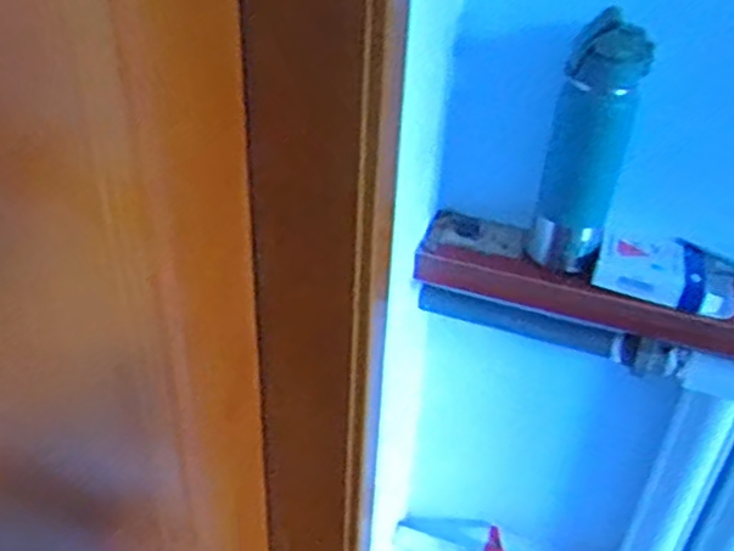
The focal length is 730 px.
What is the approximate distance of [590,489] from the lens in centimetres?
110.5

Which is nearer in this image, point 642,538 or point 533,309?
point 533,309

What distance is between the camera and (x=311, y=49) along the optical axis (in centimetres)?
54.0

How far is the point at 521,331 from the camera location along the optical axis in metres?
0.941

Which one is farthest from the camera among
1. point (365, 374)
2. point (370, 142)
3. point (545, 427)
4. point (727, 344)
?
point (545, 427)

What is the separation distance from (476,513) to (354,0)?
0.957 meters

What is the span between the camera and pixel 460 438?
1161mm

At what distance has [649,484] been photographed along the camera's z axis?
3.463 feet

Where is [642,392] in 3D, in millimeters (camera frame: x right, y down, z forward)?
(353, 150, 946)

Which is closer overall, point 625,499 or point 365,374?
point 365,374

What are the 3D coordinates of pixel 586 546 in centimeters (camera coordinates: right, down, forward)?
(34.7, 43.0, 116.9)

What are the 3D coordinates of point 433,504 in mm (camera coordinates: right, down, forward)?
(114, 389, 1251)

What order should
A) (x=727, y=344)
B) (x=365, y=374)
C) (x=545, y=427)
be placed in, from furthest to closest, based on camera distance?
(x=545, y=427), (x=727, y=344), (x=365, y=374)

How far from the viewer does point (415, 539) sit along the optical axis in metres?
1.268

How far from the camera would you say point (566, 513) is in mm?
1149

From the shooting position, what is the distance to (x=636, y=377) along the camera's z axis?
0.926m

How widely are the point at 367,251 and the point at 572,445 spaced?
0.578 metres

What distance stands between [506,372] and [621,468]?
22.4 centimetres

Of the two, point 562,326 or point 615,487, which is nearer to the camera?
point 562,326

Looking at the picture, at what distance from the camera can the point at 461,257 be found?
2.923 ft

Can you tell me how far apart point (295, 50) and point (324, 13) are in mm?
44

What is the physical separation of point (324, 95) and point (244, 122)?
0.070 m

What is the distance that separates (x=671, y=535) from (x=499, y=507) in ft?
0.850
